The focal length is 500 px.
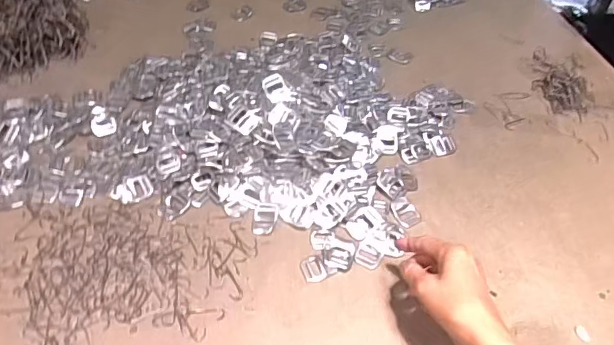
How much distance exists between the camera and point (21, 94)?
2.245 ft

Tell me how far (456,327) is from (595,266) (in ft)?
0.883

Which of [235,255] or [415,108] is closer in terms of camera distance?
[235,255]

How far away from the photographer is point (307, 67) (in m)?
0.706

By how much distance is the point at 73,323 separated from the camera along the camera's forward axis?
18.80 inches

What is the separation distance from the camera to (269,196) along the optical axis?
58.1 centimetres

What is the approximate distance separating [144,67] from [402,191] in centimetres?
42.1

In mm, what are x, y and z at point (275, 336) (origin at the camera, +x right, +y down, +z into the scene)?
(-31, 160, 486)

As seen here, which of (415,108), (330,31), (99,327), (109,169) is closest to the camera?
(99,327)

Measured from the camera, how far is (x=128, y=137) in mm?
639

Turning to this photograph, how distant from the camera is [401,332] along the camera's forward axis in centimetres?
50.1

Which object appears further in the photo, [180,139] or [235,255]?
[180,139]

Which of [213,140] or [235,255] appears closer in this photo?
[235,255]

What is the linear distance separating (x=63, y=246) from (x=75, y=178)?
9.6 centimetres

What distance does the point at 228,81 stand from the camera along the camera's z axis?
0.678m

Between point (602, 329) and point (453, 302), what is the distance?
8.63 inches

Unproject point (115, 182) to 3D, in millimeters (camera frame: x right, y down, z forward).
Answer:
(-232, 12, 601)

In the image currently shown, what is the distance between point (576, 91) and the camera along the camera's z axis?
773mm

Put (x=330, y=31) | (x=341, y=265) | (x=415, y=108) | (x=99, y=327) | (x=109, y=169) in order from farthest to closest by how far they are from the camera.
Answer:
1. (x=330, y=31)
2. (x=415, y=108)
3. (x=109, y=169)
4. (x=341, y=265)
5. (x=99, y=327)

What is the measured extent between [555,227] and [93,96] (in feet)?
2.071

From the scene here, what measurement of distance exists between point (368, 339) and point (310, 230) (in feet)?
0.460

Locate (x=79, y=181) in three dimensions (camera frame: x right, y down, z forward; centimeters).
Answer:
(-27.2, 1.1, 59.2)

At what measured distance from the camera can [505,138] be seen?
27.85 inches
